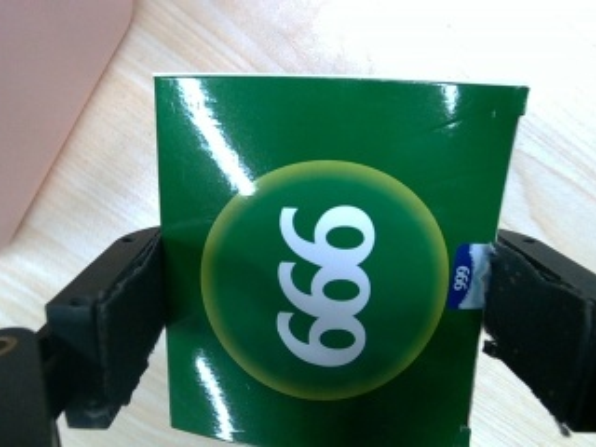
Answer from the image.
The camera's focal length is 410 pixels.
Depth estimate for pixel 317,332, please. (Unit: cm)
8.9 cm
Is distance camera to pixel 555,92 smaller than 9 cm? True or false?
false
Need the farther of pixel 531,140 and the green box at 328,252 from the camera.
pixel 531,140
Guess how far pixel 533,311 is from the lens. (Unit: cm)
7.5 cm
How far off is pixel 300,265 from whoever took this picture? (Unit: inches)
3.4 in
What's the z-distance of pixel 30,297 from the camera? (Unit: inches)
7.4 in
